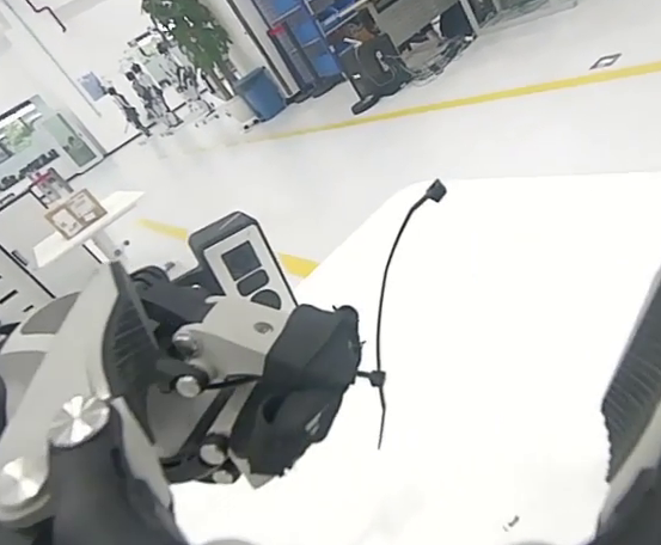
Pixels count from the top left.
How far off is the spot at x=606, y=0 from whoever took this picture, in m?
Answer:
Maybe 3.035 meters.
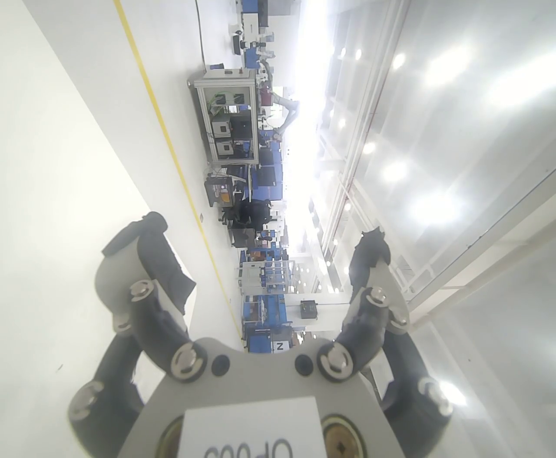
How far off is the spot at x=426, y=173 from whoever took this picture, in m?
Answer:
Maybe 3.679 meters.
